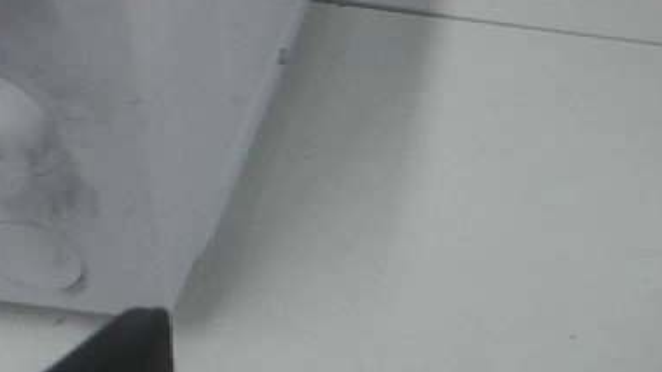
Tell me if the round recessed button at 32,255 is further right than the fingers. No
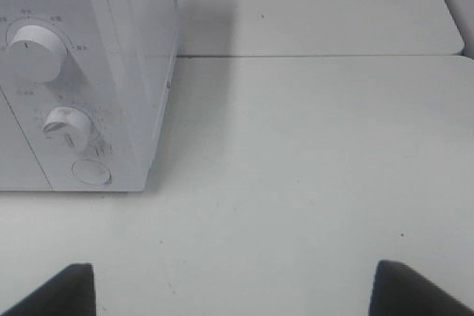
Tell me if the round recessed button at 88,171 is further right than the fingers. No
